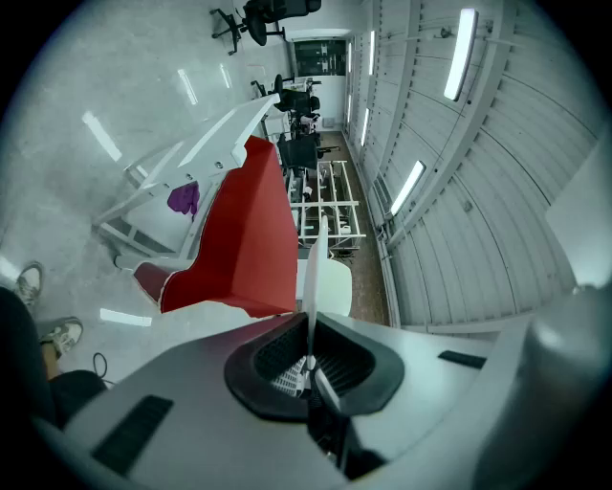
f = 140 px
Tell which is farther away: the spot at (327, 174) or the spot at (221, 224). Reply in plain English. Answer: The farther one is the spot at (327, 174).
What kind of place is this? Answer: A workshop-like indoor room
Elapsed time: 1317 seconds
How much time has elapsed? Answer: 1317 seconds
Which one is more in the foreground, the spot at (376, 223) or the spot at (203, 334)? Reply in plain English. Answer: The spot at (203, 334), by the look of it.
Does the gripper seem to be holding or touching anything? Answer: It appears to be holding a thin, pale, flat piece edge-on between its jaws.
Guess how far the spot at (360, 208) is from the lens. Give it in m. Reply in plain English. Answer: 4.15m.
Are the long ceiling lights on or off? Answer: On
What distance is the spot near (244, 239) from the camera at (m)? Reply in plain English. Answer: 0.32m or so.
